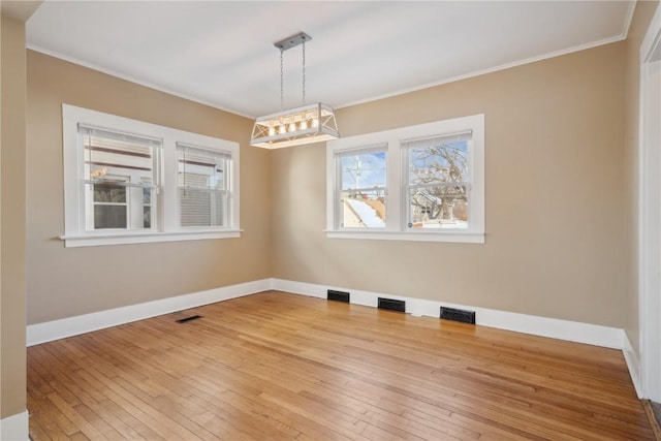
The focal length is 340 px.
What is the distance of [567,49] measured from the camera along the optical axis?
3.31 meters

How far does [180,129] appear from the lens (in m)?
4.46

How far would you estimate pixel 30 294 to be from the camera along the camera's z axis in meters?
3.22

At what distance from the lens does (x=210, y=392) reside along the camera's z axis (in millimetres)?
2371

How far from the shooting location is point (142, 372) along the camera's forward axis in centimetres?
268

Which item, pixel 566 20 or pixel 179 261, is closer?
pixel 566 20

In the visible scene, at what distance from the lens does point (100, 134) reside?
12.3ft

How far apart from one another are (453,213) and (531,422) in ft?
8.13

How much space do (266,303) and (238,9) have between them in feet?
11.9

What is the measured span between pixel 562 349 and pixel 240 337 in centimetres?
312

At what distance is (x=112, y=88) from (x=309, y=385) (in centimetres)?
381

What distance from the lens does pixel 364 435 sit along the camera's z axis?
190 centimetres

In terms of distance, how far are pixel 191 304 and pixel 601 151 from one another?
16.5ft

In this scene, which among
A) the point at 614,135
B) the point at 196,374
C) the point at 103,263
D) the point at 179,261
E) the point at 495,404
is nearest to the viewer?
the point at 495,404

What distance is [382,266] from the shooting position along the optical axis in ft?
15.0

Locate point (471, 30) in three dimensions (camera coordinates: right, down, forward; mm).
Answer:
(1251, -1686, 2975)

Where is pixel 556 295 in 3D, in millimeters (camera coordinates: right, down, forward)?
(2301, 769, 3418)

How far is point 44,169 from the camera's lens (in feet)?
10.9

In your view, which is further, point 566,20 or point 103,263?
point 103,263

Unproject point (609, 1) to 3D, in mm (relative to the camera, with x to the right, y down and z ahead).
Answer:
(2142, -1679, 2570)

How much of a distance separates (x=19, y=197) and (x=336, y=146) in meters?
3.79

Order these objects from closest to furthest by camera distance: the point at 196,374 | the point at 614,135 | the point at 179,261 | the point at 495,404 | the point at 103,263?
the point at 495,404, the point at 196,374, the point at 614,135, the point at 103,263, the point at 179,261

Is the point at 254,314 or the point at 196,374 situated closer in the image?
the point at 196,374
